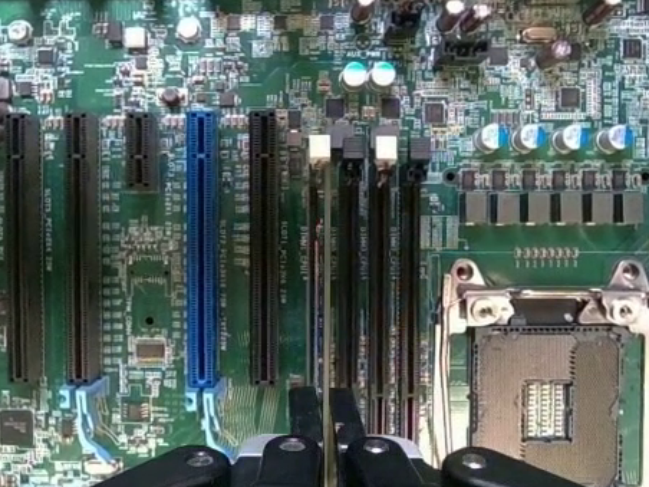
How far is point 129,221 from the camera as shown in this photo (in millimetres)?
190

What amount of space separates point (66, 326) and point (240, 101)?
0.315 ft

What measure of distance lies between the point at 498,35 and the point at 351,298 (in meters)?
0.103

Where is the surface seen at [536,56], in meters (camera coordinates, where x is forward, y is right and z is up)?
(0.198, 0.072, 0.064)

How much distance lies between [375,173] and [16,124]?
12.0 centimetres

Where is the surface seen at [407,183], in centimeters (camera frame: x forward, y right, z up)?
(19.0, 2.7, 2.0)

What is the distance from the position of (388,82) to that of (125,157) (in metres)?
0.090

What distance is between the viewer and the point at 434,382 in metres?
0.196

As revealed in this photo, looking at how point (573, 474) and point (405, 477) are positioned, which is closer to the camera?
point (405, 477)

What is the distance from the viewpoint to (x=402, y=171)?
189 mm

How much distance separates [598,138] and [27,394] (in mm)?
215

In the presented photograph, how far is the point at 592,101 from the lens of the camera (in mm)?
199

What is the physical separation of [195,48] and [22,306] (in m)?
0.105

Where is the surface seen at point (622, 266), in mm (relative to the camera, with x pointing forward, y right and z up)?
(200, 101, -8)

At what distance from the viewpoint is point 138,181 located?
7.20 inches

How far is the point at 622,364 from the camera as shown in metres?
0.199

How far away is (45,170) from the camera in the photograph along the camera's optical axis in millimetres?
187

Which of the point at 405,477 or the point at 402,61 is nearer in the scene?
the point at 405,477

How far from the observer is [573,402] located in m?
0.199

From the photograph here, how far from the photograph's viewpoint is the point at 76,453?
0.190 metres
